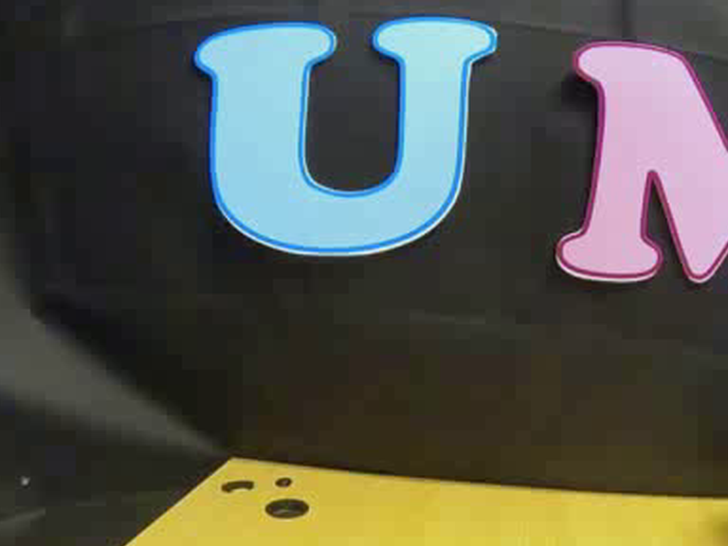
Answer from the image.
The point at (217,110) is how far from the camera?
~65.8 centimetres
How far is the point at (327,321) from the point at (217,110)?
~30.4 centimetres
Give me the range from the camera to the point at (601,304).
~62.8 centimetres
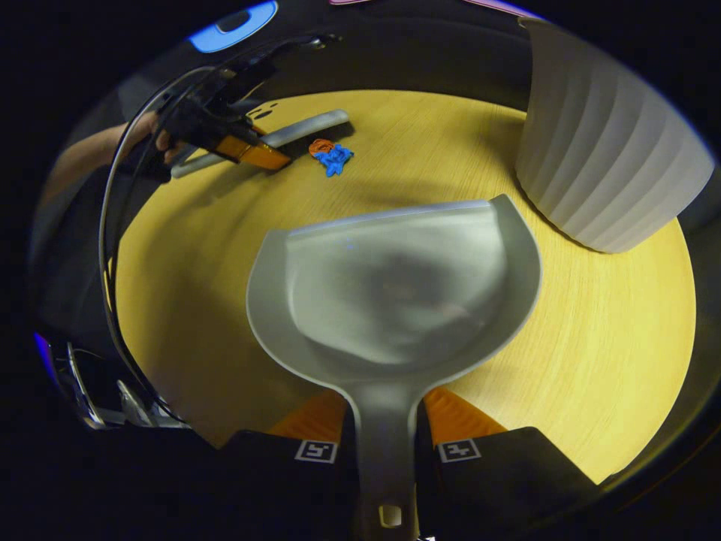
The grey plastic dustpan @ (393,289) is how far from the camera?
~16.2 centimetres
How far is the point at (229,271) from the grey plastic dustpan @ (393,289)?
~18.7 centimetres
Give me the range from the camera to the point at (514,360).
~13.7 centimetres
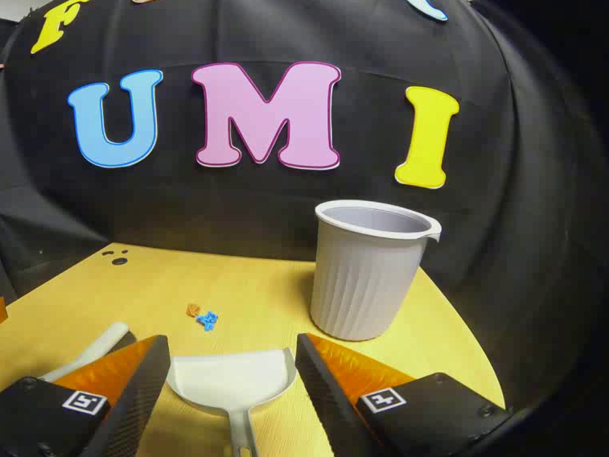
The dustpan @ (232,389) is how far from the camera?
~31.0 centimetres
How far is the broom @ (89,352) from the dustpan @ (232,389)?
~23.8 centimetres
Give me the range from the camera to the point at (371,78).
~54.4 centimetres
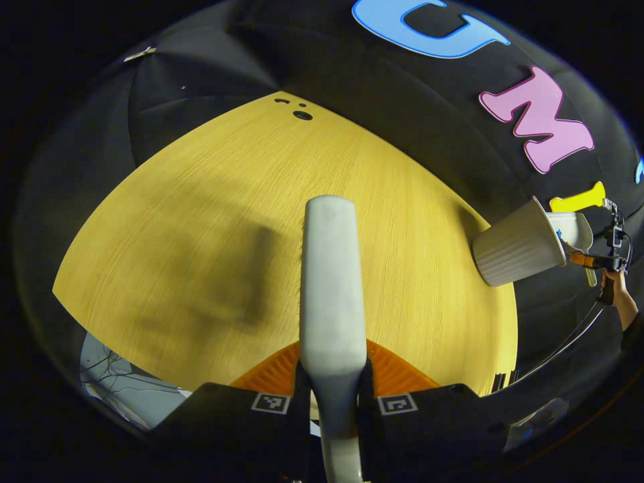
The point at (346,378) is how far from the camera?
~9.2 centimetres
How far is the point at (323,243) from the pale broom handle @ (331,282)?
~2.9 centimetres
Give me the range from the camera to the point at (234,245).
~24.4 centimetres
